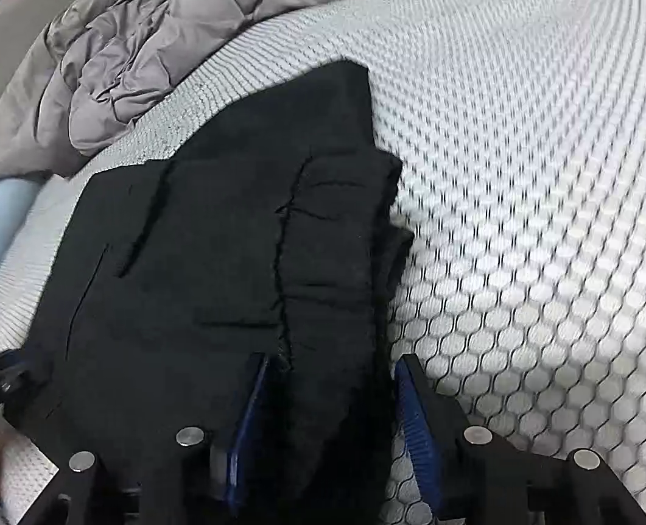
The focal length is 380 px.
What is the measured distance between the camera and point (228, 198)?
0.584 ft

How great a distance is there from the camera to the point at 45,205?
53.1cm

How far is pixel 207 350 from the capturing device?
0.145 m

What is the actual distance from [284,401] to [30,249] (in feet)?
1.859

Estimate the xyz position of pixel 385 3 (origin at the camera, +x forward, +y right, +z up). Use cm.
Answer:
(29.3, 5.8, 25.0)

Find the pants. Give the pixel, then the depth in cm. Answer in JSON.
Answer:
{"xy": [220, 250], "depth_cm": 16.5}

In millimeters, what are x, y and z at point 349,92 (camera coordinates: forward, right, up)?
(191, 14, 94)

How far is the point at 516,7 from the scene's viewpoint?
20.3cm

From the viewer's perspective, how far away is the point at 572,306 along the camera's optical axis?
0.101 m

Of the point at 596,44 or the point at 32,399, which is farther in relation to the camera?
the point at 32,399

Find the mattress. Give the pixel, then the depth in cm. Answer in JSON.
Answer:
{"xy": [592, 220], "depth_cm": 11.1}

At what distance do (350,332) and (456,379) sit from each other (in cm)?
3.8

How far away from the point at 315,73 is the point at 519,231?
6.21 inches

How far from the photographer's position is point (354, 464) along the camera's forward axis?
10.1 cm

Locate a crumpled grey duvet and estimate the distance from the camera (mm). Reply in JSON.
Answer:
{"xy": [257, 7], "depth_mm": 421}

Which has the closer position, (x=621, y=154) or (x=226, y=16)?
(x=621, y=154)

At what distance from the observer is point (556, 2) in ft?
0.614

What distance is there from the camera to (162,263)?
0.180 meters

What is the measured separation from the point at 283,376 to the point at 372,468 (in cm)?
4.1

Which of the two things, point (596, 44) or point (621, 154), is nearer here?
point (621, 154)
